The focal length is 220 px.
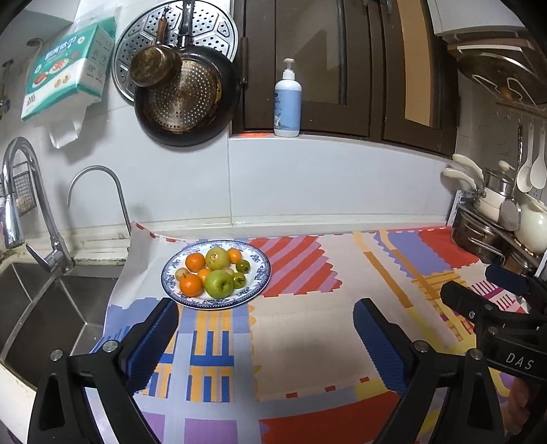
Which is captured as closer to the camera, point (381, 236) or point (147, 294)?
point (147, 294)

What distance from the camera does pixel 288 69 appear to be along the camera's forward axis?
409 millimetres

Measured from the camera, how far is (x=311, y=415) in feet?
0.597

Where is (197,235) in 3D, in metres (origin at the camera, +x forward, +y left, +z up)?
(0.518, 0.183, -0.031)

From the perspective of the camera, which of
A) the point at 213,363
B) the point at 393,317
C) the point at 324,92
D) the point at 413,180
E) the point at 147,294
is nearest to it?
the point at 213,363

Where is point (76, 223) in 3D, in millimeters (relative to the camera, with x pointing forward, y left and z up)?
(462, 573, 10)

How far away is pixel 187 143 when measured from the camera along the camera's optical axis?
0.420m

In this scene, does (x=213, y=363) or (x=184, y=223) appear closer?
(x=213, y=363)

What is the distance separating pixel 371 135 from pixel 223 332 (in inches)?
23.11

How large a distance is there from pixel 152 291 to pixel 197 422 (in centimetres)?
26.8

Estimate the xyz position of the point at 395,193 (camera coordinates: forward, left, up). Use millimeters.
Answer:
(554, -341, 85)

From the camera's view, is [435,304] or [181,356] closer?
[181,356]

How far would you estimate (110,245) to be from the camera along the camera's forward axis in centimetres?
48.9

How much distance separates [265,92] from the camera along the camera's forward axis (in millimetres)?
470

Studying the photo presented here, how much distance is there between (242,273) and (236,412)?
265 millimetres

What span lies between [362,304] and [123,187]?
0.554m

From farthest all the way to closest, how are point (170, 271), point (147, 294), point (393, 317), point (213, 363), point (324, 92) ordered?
point (324, 92), point (170, 271), point (147, 294), point (393, 317), point (213, 363)

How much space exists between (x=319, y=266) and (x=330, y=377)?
0.250 m

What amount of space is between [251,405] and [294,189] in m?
0.440

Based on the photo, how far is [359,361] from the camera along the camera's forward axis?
0.819 feet

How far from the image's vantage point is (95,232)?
479mm

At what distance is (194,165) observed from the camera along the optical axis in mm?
460

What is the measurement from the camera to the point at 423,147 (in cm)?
57.0
